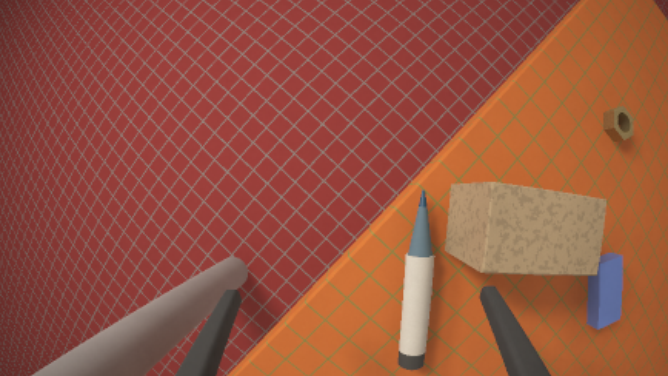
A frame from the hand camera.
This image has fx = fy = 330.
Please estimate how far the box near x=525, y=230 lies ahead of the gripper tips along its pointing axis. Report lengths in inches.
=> 0.9 in.
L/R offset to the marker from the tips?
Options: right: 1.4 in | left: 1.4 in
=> right: 1.4 in
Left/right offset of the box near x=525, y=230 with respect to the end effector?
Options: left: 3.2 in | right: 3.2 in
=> right: 3.2 in
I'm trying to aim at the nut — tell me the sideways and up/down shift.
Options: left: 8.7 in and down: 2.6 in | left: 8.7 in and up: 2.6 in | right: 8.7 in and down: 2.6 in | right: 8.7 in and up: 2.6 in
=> right: 8.7 in and up: 2.6 in
